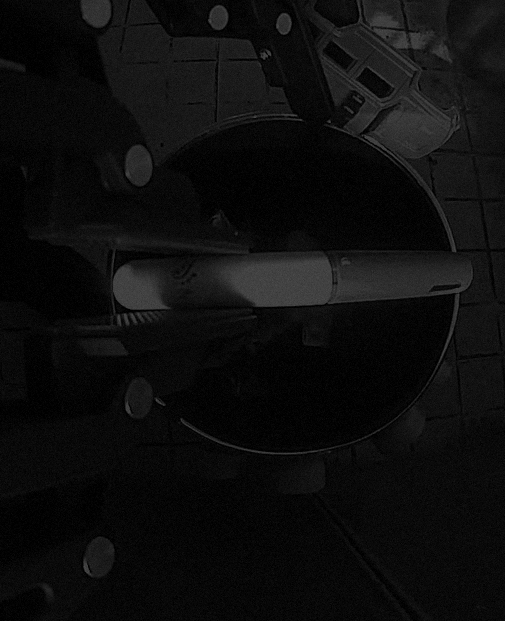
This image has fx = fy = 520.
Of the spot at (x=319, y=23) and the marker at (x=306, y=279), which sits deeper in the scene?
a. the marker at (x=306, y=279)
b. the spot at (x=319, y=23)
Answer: b. the spot at (x=319, y=23)
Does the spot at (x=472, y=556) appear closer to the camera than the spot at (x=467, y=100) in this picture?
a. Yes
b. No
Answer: a. Yes
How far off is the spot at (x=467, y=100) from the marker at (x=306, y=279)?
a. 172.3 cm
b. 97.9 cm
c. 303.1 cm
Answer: b. 97.9 cm
